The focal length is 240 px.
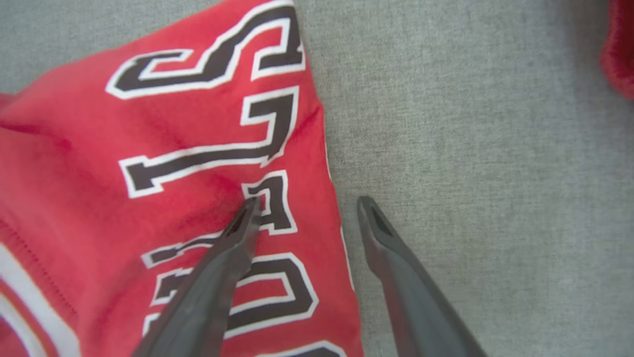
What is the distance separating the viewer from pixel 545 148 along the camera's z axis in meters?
0.089

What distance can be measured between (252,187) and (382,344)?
8.4cm

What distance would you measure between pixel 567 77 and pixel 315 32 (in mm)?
98

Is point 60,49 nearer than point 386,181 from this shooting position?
No

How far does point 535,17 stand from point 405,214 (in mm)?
91

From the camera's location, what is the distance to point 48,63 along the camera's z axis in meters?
0.123

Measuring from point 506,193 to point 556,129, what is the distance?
0.030 m

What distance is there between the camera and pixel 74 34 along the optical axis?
121 millimetres

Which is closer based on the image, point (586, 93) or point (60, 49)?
point (586, 93)

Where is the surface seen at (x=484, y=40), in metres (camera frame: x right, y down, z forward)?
(0.064, -0.052, 0.091)

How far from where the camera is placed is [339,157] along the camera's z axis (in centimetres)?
9.9

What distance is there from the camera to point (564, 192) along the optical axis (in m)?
0.088

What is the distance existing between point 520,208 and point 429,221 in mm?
34

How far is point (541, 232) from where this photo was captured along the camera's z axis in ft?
0.297

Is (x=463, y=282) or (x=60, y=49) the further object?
(x=60, y=49)

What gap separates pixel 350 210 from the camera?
0.325ft

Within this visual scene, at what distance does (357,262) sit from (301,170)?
0.044 m

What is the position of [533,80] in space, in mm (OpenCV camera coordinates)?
(81, -36, 89)

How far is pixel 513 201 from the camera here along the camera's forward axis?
3.58 inches

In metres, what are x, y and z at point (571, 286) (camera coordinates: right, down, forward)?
(0.099, 0.043, 0.091)

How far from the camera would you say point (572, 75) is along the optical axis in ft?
0.286
